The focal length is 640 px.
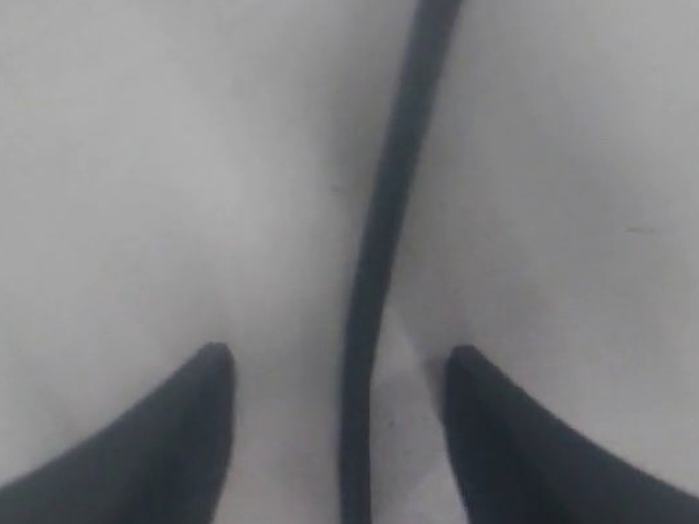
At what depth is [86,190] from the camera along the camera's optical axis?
0.392 ft

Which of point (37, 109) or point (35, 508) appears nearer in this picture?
point (35, 508)

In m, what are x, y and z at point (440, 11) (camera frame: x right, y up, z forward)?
(0.015, 0.042, 0.106)

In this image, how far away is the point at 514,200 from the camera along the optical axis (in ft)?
0.38

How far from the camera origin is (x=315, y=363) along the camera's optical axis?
0.425 feet

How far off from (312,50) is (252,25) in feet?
0.04

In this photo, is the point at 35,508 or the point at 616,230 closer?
the point at 35,508

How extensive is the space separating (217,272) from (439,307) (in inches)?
1.70

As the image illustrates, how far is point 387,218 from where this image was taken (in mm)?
119

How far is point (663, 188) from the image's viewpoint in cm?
11.4

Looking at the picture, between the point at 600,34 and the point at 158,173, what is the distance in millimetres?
80

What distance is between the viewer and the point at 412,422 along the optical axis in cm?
13.3

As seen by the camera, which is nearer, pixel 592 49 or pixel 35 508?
pixel 35 508

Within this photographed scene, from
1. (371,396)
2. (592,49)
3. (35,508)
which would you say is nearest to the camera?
(35,508)

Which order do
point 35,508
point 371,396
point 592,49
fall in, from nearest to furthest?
point 35,508
point 592,49
point 371,396

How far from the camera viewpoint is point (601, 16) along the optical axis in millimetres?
105

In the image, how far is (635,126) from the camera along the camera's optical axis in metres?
0.11

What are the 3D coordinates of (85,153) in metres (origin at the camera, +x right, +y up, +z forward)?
(-0.048, 0.020, 0.117)

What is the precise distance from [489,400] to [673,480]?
61 mm

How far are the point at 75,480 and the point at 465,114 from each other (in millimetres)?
81

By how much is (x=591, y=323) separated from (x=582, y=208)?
23 mm

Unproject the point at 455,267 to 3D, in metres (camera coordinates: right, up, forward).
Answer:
(0.020, -0.001, 0.121)

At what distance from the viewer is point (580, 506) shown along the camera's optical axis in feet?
0.22
